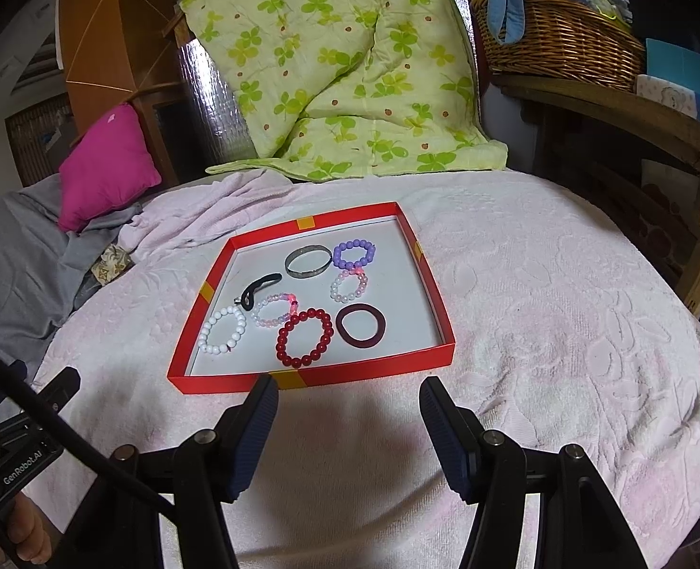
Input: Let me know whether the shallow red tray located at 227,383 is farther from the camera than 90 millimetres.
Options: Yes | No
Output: Yes
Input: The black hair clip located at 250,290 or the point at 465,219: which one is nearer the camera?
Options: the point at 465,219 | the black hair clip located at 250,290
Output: the black hair clip located at 250,290
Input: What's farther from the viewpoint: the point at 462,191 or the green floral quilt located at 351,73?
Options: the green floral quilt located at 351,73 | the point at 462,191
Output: the green floral quilt located at 351,73
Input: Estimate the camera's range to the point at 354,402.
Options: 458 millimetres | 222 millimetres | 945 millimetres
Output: 222 millimetres
